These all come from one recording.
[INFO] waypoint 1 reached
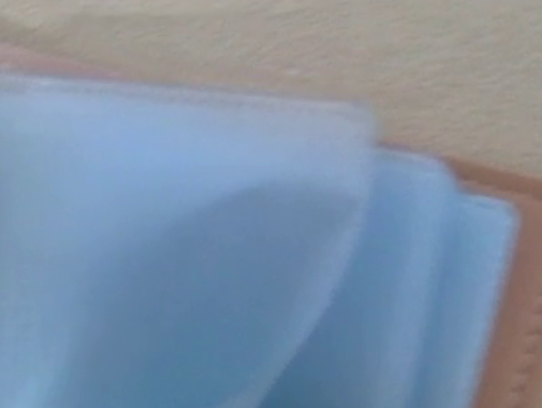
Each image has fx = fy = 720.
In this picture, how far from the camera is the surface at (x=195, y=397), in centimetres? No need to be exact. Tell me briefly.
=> Approximately 11 centimeters.
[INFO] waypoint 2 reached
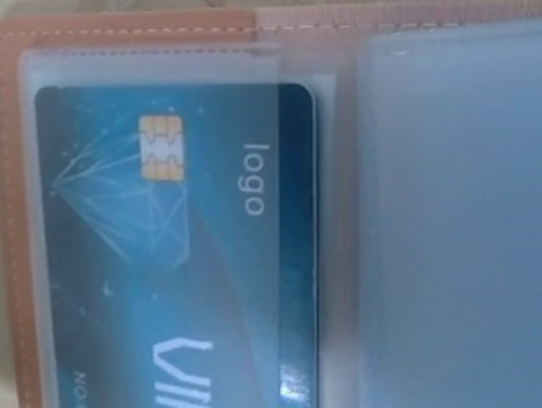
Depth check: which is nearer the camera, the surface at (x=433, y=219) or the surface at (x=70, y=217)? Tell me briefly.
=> The surface at (x=433, y=219) is the nearer one.
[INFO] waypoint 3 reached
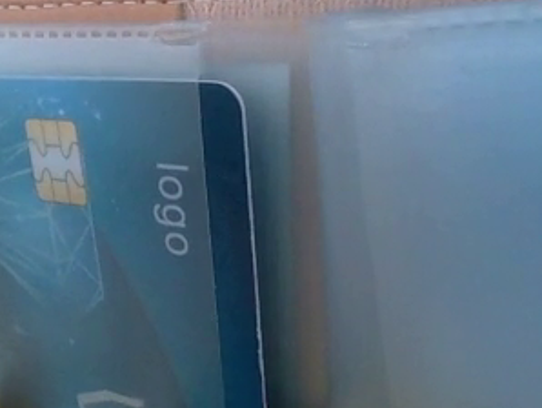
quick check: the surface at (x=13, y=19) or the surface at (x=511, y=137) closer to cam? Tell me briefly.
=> It's the surface at (x=511, y=137).
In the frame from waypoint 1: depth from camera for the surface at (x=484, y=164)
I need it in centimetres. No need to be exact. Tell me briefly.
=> 11 centimeters from the camera.
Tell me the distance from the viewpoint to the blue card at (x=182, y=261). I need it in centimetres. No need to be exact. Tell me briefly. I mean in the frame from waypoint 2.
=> The depth is 12 centimeters.
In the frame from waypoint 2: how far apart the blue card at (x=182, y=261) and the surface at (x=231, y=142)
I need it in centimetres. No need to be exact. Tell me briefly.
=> roughly 2 centimeters
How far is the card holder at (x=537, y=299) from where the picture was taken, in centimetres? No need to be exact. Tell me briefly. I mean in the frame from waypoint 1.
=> Close to 11 centimeters.
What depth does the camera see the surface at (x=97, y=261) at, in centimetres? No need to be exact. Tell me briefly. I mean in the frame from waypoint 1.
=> Approximately 11 centimeters.
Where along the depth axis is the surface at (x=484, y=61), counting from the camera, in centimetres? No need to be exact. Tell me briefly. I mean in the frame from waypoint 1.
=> It's about 11 centimeters away.
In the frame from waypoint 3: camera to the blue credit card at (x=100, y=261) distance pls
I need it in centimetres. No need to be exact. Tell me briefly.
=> Its depth is about 9 centimeters.
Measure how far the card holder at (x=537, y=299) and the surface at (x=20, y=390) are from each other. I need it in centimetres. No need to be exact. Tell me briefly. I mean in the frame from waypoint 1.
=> approx 8 centimeters
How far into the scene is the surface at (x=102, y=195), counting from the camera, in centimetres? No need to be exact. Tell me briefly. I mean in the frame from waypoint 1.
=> Its depth is about 11 centimeters.
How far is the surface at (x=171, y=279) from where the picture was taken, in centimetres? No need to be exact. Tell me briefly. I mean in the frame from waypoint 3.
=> 9 centimeters or so.
